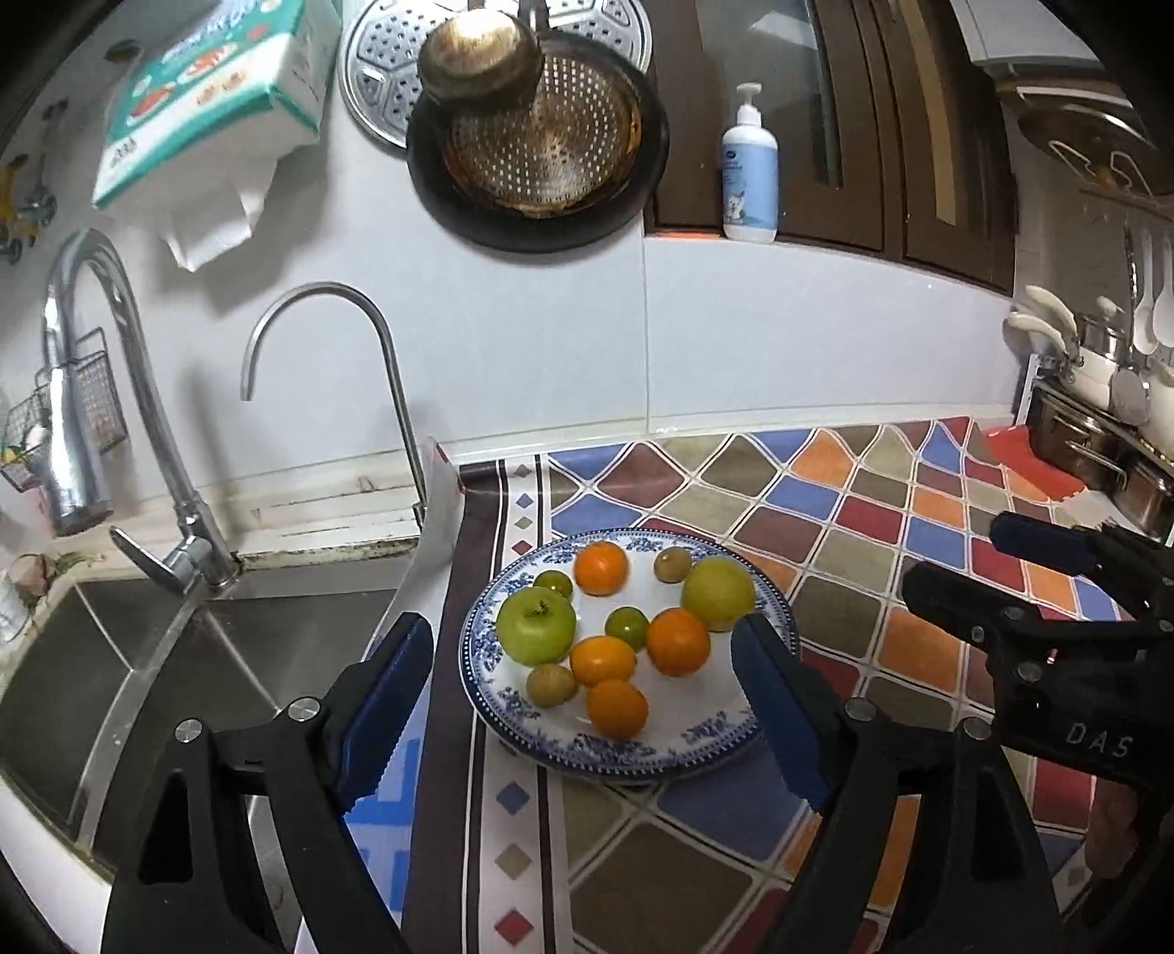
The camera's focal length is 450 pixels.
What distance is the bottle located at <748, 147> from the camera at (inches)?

13.0 inches

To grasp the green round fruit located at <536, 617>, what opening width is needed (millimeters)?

48 millimeters

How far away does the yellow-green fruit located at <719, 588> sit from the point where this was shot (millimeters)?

268 millimeters

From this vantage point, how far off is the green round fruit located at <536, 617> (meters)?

0.256 meters

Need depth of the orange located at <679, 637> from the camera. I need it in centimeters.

24.5 centimeters

